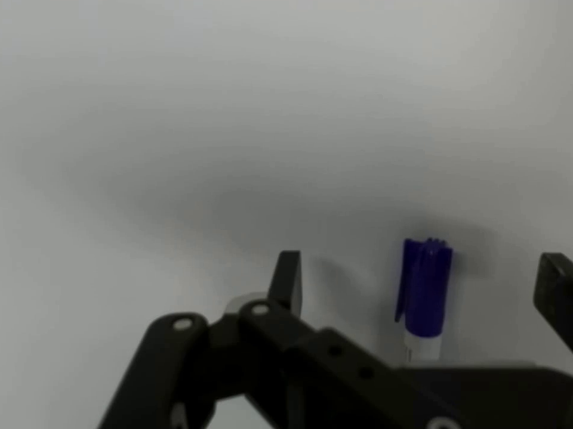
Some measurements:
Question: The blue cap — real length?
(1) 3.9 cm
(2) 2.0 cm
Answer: 1

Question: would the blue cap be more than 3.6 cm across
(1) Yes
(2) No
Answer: 2

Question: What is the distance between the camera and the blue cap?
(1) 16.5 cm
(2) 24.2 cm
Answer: 1

